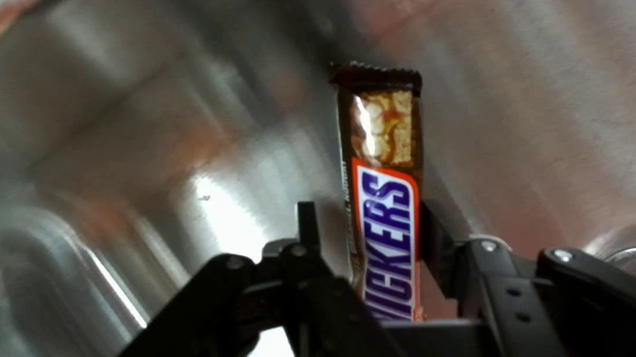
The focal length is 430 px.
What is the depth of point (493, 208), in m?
0.179
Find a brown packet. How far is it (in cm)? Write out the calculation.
Pixel: (379, 91)
Edges: (344, 192), (419, 191)
Size in pixels = √((419 - 344)² + (192 - 191)²) = 75 px
Real size ≈ 2.8 cm
Distance = focal length × real size / size in pixels = 430 × 2.8 / 75 = 16.1 cm
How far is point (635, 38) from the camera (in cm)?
16.0
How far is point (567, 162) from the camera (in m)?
0.172
